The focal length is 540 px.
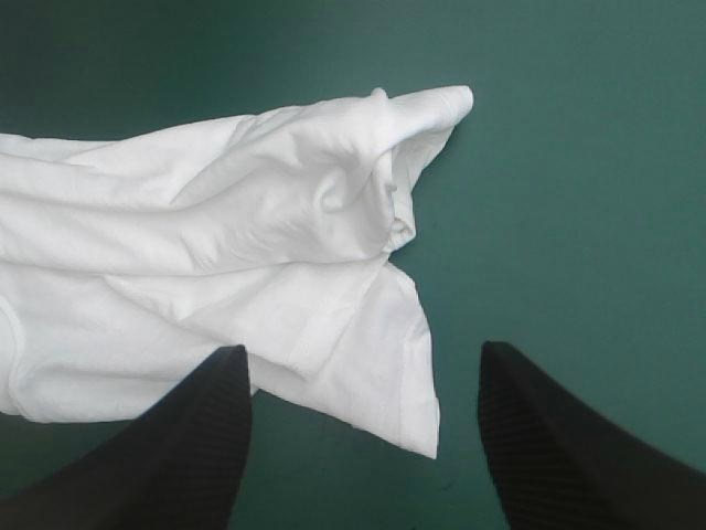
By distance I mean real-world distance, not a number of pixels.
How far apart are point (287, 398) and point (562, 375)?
6.38 inches

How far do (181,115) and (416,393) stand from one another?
227 mm

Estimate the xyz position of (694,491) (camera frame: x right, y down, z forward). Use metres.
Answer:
(0.041, 0.030, 0.066)

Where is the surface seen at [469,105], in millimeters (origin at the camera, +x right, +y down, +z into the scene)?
(70, -79, 324)

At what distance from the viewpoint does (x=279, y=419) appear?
330 millimetres

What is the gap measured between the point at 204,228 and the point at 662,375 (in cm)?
28.3

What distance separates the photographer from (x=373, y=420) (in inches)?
12.32

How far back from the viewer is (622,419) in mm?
320

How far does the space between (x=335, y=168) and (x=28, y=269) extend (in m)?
0.20

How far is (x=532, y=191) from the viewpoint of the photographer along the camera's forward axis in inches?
13.18

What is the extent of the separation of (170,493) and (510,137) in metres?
0.31

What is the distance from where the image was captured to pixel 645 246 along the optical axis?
32.9 cm

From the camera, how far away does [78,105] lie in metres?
0.35

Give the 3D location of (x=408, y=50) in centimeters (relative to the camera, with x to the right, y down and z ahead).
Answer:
(3.6, -12.0, 34.7)

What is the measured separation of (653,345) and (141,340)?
0.999ft

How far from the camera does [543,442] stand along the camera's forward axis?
3.35 inches

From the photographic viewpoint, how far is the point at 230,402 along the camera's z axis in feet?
0.35

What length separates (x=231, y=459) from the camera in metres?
0.11
